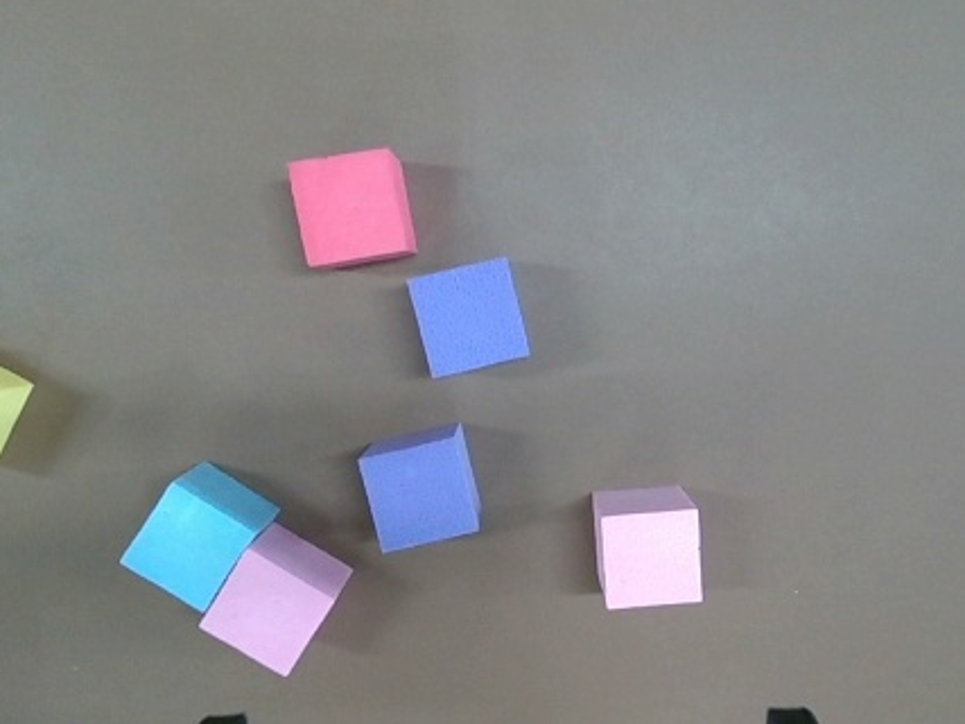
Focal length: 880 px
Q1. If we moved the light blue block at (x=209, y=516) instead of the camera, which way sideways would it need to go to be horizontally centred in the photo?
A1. right

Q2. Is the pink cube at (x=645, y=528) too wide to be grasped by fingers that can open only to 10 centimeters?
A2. no

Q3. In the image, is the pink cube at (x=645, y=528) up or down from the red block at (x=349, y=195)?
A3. down

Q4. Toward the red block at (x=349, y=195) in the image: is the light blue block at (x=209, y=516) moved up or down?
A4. up

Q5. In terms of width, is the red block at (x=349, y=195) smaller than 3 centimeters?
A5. no

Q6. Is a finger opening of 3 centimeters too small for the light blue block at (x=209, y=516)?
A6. yes

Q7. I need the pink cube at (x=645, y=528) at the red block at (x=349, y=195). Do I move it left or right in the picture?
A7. left

